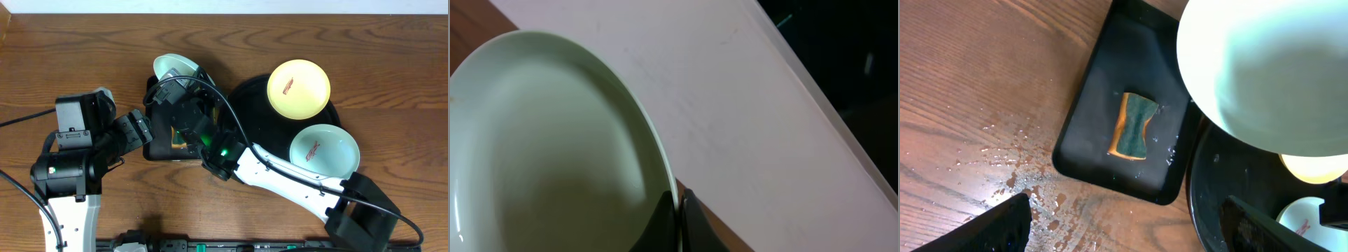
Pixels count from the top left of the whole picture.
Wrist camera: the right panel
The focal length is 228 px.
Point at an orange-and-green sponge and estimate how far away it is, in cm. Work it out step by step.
Location: (1135, 128)
Edges: (1125, 158), (1141, 97)
Span in the image = sqrt((1141 - 1125)**2 + (158 - 97)**2) = 63 px
Physical span ~ 9.1 cm
Distance = focal length * physical span / span in the image = 228 * 9.1 / 63 = 32.9 cm
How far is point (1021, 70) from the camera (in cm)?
31.2
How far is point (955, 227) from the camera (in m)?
0.279
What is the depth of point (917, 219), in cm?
26.8
